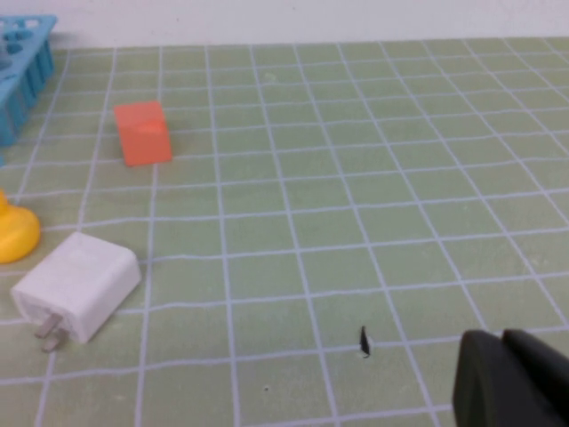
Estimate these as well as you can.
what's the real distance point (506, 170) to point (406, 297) about 175 millimeters
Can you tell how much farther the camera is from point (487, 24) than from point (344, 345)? about 326 millimeters
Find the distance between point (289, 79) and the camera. about 556 millimeters
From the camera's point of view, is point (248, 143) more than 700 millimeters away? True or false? false
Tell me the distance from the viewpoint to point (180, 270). about 349 millimeters
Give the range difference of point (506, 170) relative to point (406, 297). about 107 millimeters
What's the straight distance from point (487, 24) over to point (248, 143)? about 356 millimeters
